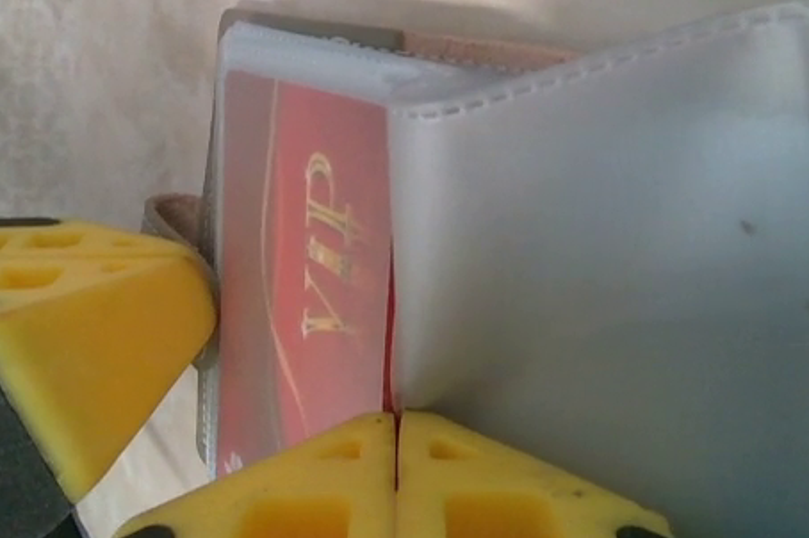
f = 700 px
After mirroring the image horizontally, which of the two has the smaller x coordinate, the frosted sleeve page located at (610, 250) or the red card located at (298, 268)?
The frosted sleeve page.
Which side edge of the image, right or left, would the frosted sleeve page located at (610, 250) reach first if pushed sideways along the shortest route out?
Right.
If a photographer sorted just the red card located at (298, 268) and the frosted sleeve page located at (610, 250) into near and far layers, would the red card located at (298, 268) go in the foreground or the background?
The background.
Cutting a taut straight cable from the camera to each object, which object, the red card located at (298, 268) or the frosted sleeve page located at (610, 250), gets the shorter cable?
The frosted sleeve page.
